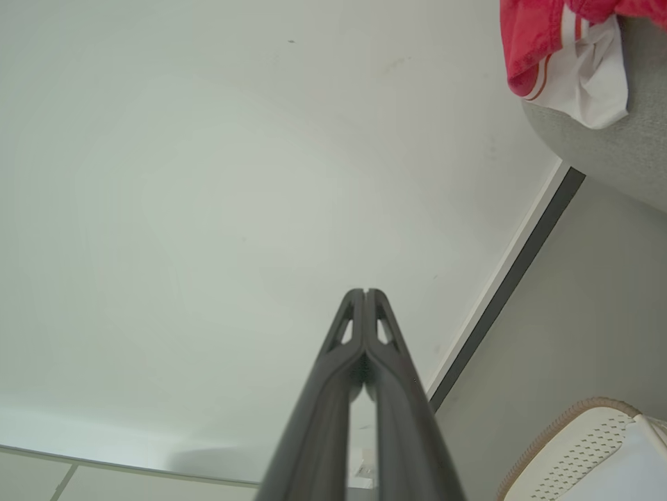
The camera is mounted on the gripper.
Input: What distance separates point column 106, row 23 from the camera? Round it. Write numbers in words.
Output: Fifty-five centimetres
Input: Please compute the straight-line distance between point column 401, row 214 and point column 606, row 292. Round it. Write numbers in words.
Output: Thirty-nine centimetres
Input: Looking at this photo, what's the depth of point column 513, row 82? Round it. Write numbers in words.
Output: Twenty-five centimetres
Input: How far into the scene is point column 224, row 386, counting from the camera? Round it. Write numbers in words.
Output: Ninety-one centimetres
Input: please estimate depth for point column 606, row 292
Round it. Write numbers in words.
Output: Fifty-two centimetres
Input: Estimate the real-world distance between point column 512, row 376 and point column 513, row 82. Round it. Write numbers in words.
Output: Sixty-four centimetres
Input: For this image, is point column 512, row 376 less than 51 centimetres away from the camera? Yes or no?
Output: No
Input: how far point column 106, row 23 from point column 224, row 386
Round it. Write numbers in words.
Output: Seventy-nine centimetres
